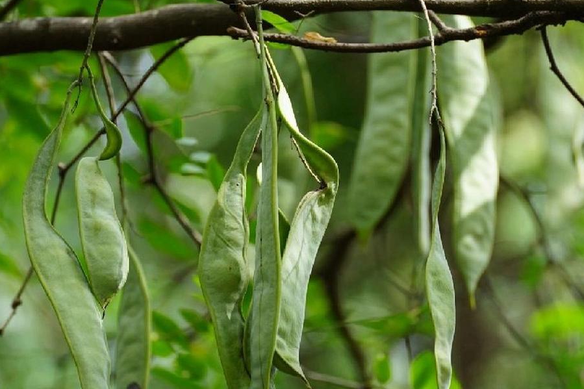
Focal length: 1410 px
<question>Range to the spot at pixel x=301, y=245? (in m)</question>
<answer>Maybe 0.679 m.</answer>
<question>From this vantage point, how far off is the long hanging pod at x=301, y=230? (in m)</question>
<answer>Somewhere near 0.680 m.</answer>
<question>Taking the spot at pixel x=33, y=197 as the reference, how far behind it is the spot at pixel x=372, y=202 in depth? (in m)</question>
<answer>That's about 0.306 m.</answer>
